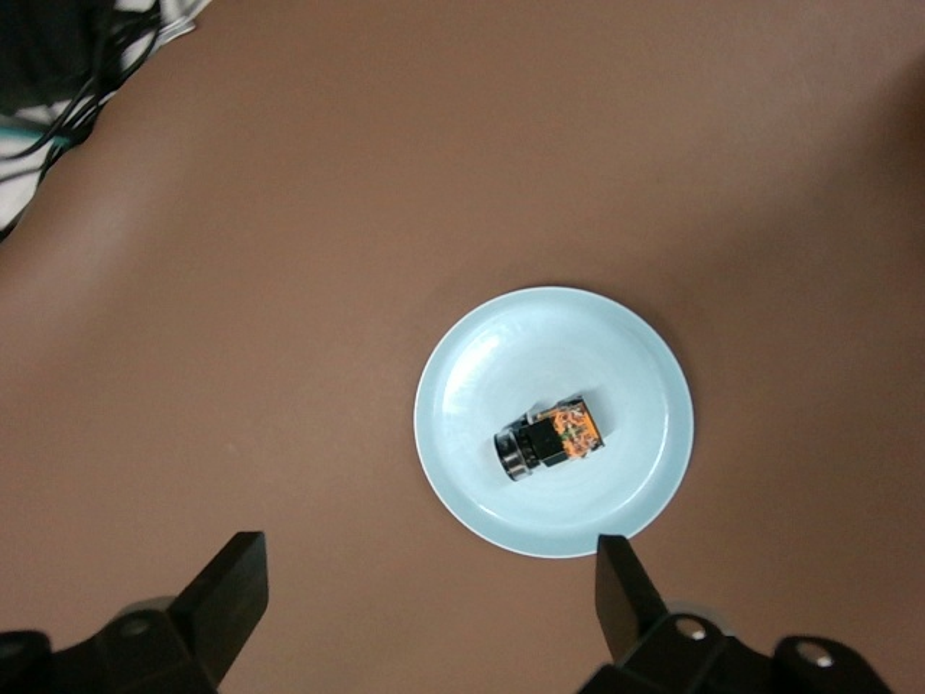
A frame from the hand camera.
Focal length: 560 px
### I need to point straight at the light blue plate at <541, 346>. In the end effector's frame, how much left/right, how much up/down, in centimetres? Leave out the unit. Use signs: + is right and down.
6.1, -4.7

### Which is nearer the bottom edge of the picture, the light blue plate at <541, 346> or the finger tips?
the finger tips

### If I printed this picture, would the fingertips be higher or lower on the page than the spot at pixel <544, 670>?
higher

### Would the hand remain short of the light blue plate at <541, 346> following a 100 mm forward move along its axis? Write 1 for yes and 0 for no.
1

